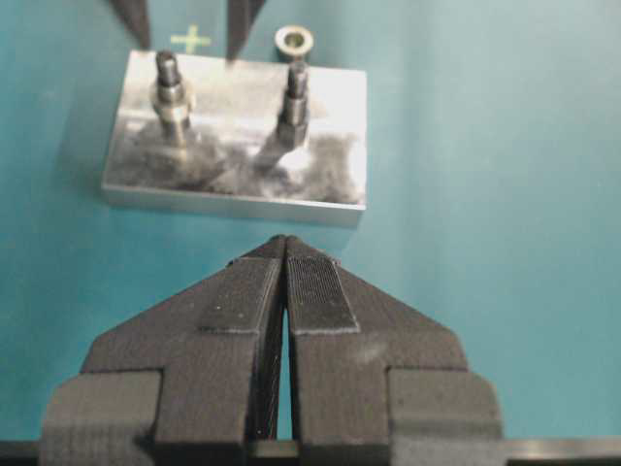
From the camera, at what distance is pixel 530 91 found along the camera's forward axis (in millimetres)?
429

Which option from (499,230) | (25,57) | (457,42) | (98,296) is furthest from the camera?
(457,42)

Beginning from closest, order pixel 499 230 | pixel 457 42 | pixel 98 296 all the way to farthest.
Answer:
pixel 98 296, pixel 499 230, pixel 457 42

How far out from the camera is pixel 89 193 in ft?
1.216

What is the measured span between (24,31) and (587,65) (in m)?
0.398

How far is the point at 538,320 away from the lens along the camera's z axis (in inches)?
13.94

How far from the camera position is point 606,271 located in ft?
1.218

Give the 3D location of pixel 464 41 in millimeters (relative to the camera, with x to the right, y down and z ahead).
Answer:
(119, -136, 446)

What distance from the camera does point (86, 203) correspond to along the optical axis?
368mm

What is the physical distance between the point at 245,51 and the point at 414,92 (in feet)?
0.393

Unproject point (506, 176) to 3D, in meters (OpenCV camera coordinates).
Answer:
(0.134, -0.034, 0.397)

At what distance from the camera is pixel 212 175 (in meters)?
0.356

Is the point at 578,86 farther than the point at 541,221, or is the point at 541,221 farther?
the point at 578,86

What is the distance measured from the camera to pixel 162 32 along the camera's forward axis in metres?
0.430

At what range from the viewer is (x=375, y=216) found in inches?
14.83

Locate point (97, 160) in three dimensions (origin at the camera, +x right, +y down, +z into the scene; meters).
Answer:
(-0.125, -0.042, 0.381)

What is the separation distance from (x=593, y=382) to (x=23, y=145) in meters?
0.364

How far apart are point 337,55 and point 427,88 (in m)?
0.067

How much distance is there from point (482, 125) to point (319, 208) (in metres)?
0.138

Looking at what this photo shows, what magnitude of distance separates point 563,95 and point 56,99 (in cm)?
34.3

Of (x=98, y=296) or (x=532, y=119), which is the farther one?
(x=532, y=119)

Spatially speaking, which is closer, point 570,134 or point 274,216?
point 274,216

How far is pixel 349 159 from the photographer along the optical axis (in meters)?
0.367
